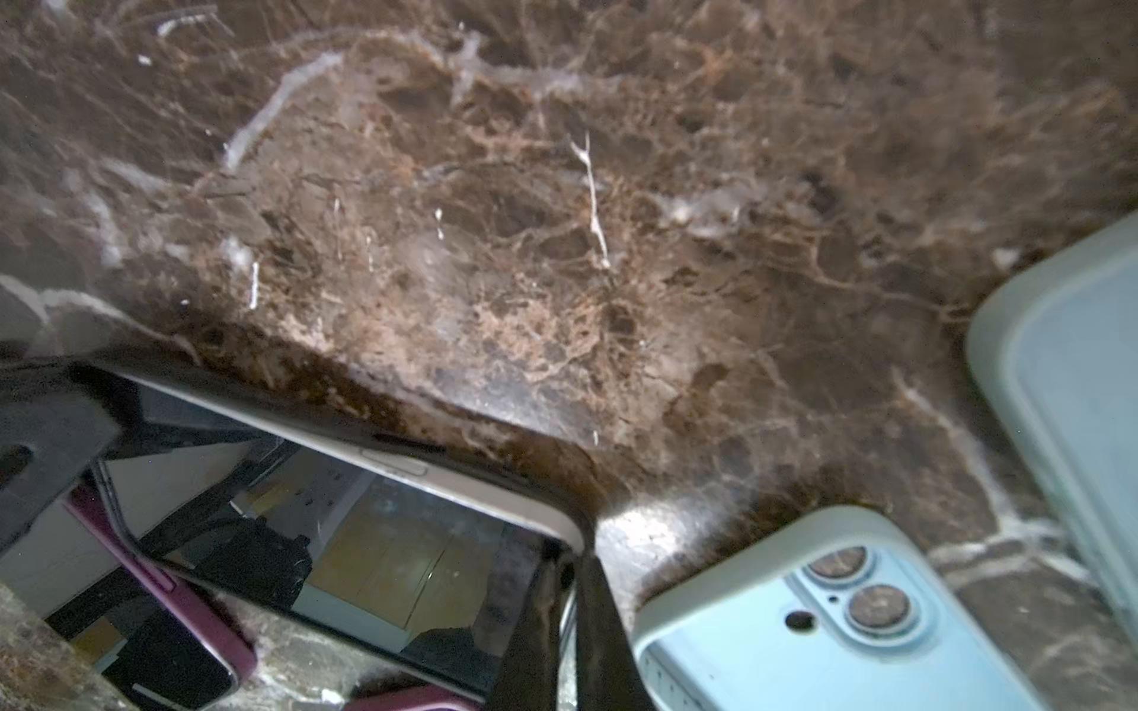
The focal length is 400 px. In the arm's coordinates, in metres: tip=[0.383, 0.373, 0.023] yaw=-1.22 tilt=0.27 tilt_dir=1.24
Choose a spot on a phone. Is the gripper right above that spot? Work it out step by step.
Phone: at (381, 554)
Where the gripper would land: (577, 531)
Error right in the image ≈ -0.056 m
Error up in the image ≈ -0.009 m
Image right, in the arm's axes = (cos(yaw), sin(yaw)) = (cos(-1.22), sin(-1.22)) = (0.344, -0.939)
Image up, in the arm's axes = (-sin(yaw), cos(yaw)) = (0.939, 0.344)
Move = error right × image right + error up × image up = -0.056 × (0.344, -0.939) + (-0.009) × (0.939, 0.344) = (-0.028, 0.049) m
Goal = tip + move = (0.383, 0.373) + (-0.028, 0.049) = (0.355, 0.422) m
Distance to move = √((-0.028)² + 0.049²) = 0.056 m
Lined up (within 0.02 m)? 0.056 ≥ 0.02, so no
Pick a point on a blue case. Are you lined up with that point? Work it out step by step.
Blue case: at (800, 634)
Where the gripper would land: (577, 531)
Error right in the image ≈ 0.059 m
Error up in the image ≈ -0.019 m
Image right, in the arm's axes = (cos(yaw), sin(yaw)) = (cos(-1.22), sin(-1.22)) = (0.344, -0.939)
Image up, in the arm's axes = (-sin(yaw), cos(yaw)) = (0.939, 0.344)
Move = error right × image right + error up × image up = 0.059 × (0.344, -0.939) + (-0.019) × (0.939, 0.344) = (0.002, -0.062) m
Goal = tip + move = (0.383, 0.373) + (0.002, -0.062) = (0.385, 0.311) m
Distance to move = √(0.002² + (-0.062)²) = 0.062 m
Lined up (within 0.02 m)? 0.062 ≥ 0.02, so no
